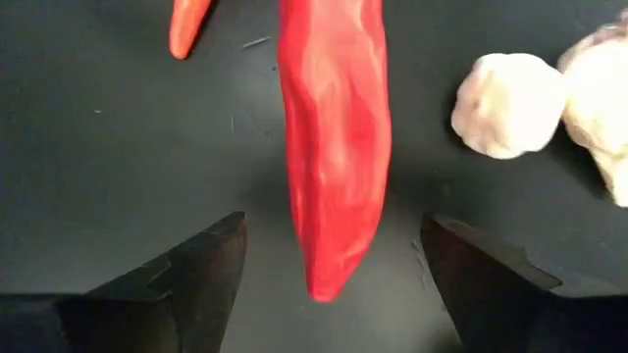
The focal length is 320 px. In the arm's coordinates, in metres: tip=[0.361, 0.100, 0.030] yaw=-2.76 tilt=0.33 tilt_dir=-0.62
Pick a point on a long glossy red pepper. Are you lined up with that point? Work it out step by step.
Long glossy red pepper: pixel (334, 147)
Going straight down, the gripper lands at: (343, 227)
Error right in the picture: about -0.004 m
Error up in the picture: about 0.027 m
Picture right, in the arm's axes = (cos(yaw), sin(yaw)) = (cos(-2.76), sin(-2.76)) = (-0.928, -0.372)
Picture up, in the arm's axes = (-sin(yaw), cos(yaw)) = (0.372, -0.928)
Move = error right * picture right + error up * picture up = -0.004 * (-0.928, -0.372) + 0.027 * (0.372, -0.928) = (0.014, -0.024) m
Target = tip + move = (0.361, 0.100) + (0.014, -0.024) = (0.375, 0.076) m
Distance to move = sqrt(0.014^2 + (-0.024)^2) = 0.028 m
Lined up (within 0.02 m)? 0.028 >= 0.02, so no
